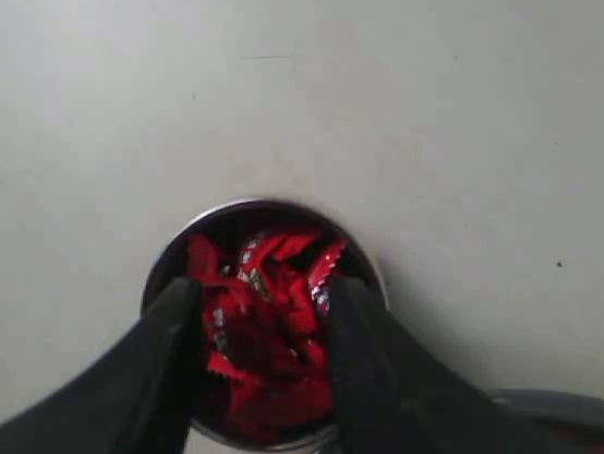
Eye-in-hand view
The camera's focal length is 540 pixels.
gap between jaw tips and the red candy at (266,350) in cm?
The separation between the fingertips and the red candy at (266,350) measures 4 cm.

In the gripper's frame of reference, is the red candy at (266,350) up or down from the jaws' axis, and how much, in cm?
The TCP, moving up or down in the gripper's own frame to center on the red candy at (266,350), needs to go 3 cm down.

